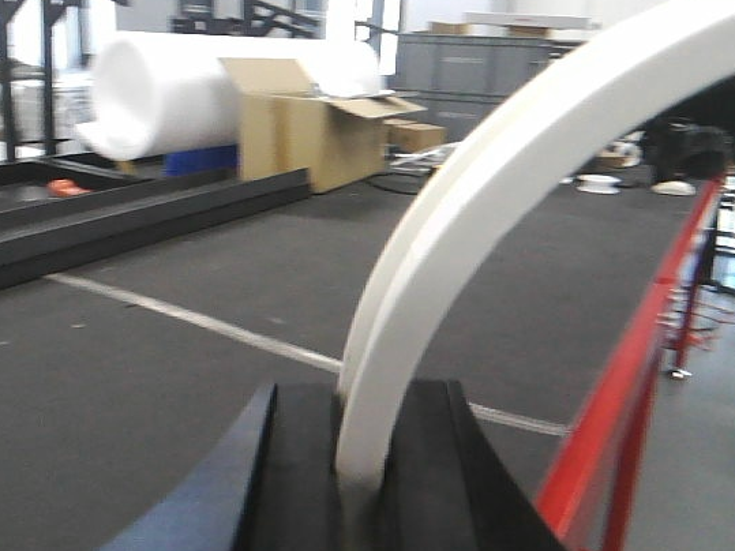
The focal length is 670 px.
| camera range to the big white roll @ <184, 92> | 72.3 inches |
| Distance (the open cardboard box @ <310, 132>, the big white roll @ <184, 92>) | 15.7 inches |
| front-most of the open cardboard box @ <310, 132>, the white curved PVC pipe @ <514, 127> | The white curved PVC pipe |
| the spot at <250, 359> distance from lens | 35.3 inches |
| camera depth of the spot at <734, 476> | 80.1 inches |
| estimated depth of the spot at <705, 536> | 70.5 inches |
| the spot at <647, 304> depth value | 45.5 inches |
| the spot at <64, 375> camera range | 32.8 inches |
